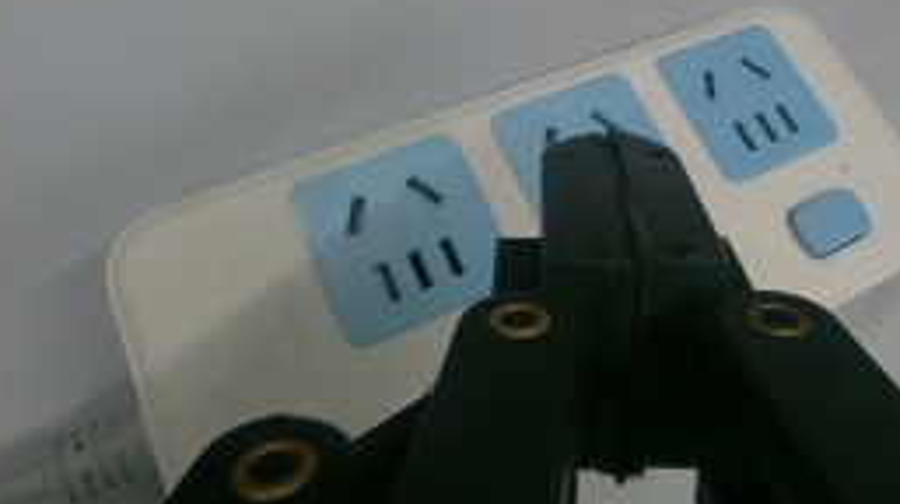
Could you tell me the width of the small blue button?
Answer: approx. 12 mm
Tell me how far into the scene the power strip sits, measured from the camera.
Answer: approx. 135 mm
